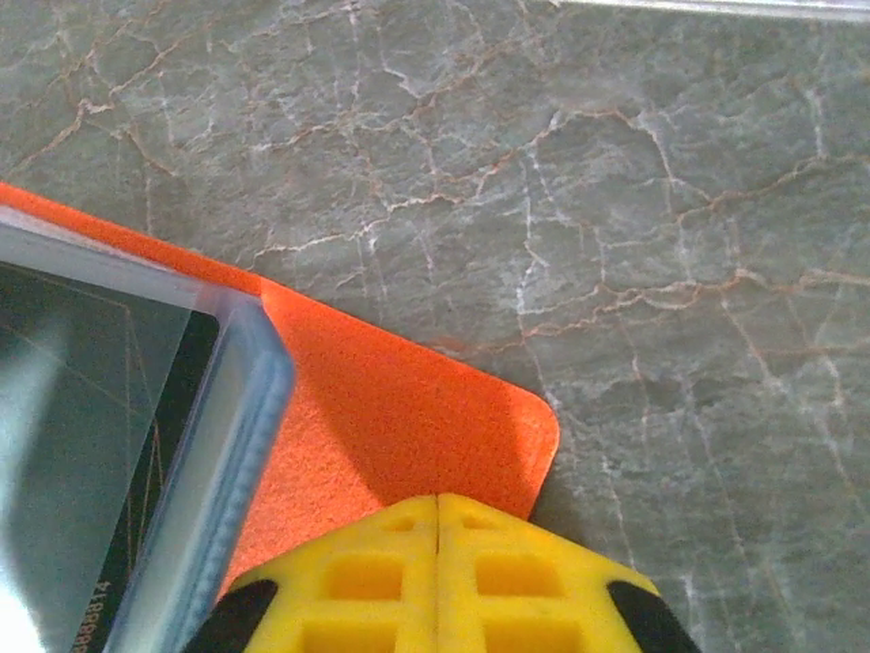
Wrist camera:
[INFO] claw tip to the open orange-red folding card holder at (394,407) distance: 1 inch
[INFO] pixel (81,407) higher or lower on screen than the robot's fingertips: higher
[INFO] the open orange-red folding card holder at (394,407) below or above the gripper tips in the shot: above
